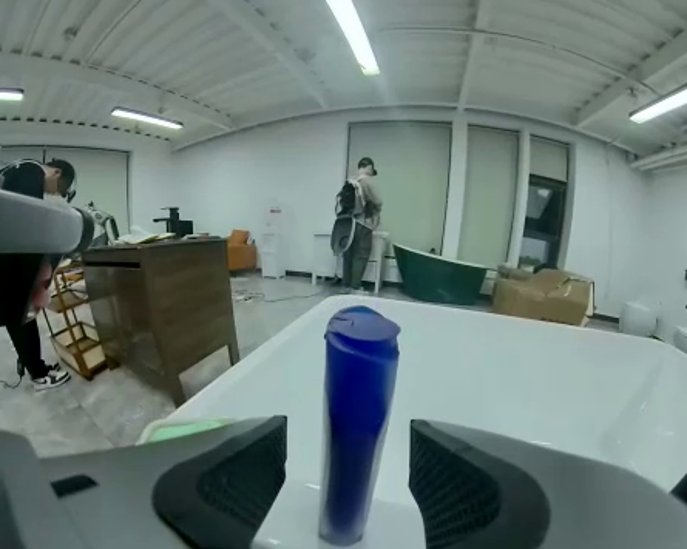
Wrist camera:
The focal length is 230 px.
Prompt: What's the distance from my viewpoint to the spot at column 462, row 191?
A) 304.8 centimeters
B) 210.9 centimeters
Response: A)

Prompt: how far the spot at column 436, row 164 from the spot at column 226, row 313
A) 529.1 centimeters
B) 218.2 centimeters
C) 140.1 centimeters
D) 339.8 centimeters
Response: D)

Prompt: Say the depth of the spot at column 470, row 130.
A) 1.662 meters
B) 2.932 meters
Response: B)

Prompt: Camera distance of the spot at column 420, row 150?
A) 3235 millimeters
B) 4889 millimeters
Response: A)

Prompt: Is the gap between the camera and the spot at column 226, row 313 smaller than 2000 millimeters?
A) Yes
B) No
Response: A)

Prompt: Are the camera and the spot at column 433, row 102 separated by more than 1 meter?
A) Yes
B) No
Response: A)

